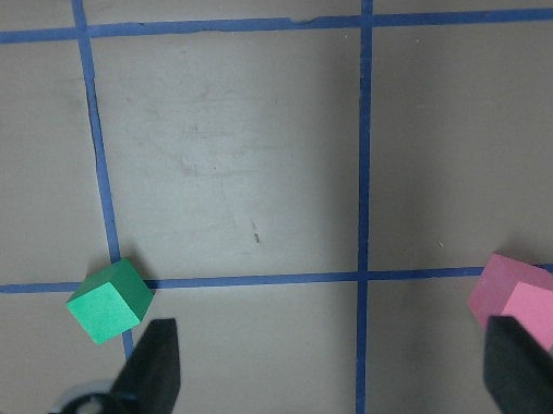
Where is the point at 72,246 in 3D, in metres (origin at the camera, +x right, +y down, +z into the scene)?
(-0.195, 0.038, 0.496)

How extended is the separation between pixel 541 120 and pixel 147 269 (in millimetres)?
392

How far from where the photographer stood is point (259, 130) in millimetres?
456

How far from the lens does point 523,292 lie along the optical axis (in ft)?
1.44

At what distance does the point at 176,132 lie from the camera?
45.8 centimetres

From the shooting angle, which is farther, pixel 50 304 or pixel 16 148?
pixel 50 304

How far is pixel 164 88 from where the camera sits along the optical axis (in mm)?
445

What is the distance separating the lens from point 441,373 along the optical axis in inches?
21.19

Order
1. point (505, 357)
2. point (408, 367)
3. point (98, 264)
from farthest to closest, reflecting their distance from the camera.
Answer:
point (408, 367), point (98, 264), point (505, 357)

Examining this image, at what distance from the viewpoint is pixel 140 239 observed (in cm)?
49.2

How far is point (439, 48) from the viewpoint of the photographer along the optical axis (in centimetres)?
43.0

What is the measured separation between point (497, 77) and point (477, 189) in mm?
102

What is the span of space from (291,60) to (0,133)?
0.873 ft

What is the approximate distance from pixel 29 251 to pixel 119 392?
43.8 cm

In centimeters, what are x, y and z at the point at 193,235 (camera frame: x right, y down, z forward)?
(-7.9, 2.8, 49.1)

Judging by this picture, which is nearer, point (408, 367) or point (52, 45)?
point (52, 45)

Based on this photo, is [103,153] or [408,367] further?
[408,367]

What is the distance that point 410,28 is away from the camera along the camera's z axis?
1.396 feet

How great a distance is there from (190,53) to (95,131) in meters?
0.11

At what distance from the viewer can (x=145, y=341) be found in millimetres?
129

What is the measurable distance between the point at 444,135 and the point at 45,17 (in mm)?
356

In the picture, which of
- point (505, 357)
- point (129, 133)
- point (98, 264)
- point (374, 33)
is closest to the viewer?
point (505, 357)

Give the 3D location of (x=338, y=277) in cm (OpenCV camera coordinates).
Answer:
(6.1, 7.0, 50.3)
